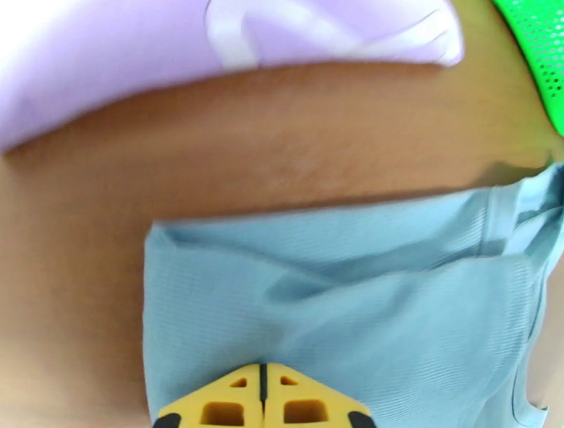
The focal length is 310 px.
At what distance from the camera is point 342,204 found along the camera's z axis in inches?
4.56

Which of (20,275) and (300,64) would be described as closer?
(20,275)

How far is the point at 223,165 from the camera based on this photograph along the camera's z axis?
0.347 ft

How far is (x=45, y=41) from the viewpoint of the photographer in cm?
6.0

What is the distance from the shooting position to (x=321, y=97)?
119mm

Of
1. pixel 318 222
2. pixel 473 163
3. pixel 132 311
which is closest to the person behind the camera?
pixel 132 311

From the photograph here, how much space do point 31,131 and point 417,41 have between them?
15.8cm

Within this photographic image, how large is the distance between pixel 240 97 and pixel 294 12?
40mm

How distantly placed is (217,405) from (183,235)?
56 millimetres

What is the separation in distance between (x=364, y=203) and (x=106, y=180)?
9.8cm

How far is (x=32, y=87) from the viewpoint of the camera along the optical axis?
63 millimetres

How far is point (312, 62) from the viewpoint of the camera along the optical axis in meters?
0.120

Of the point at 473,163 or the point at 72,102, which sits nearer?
the point at 72,102

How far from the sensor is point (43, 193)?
8.7 cm

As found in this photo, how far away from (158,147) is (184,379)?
8.1 cm

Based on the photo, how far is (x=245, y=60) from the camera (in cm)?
9.1

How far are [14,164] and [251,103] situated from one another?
103 millimetres

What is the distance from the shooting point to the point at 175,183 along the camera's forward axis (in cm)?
10.1

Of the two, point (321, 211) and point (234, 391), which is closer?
point (234, 391)

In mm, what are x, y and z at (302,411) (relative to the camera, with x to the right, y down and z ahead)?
(6, 51, 67)

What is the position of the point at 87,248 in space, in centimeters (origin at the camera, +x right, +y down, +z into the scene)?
(-6.8, 1.2, 9.1)

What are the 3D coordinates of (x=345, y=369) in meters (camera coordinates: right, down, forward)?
(0.025, 0.060, 0.106)

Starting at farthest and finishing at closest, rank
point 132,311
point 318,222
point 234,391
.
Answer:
point 318,222
point 132,311
point 234,391
